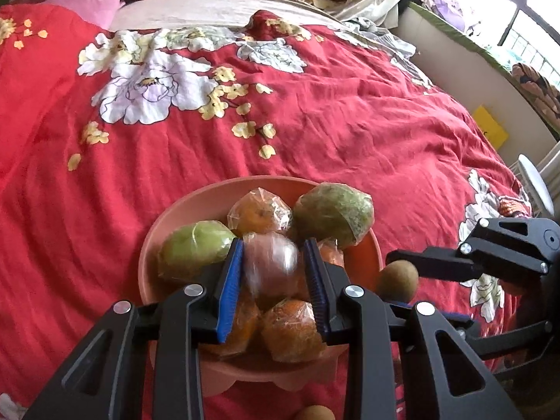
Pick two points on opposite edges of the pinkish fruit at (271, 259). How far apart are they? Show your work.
Physical span ≈ 3.3 cm
Edge pixels: (271, 232), (271, 296)
Span in the image = 296 - 232 = 64 px
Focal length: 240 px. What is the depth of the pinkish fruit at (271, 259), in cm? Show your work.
Depth = focal length * physical span / span in the image = 240 * 3.3 / 64 = 12.4 cm
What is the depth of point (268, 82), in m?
0.258
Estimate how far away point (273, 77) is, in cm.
27.0
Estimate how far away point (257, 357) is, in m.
0.108
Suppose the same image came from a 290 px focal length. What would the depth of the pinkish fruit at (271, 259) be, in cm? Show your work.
Depth = focal length * physical span / span in the image = 290 * 3.3 / 64 = 15.0 cm
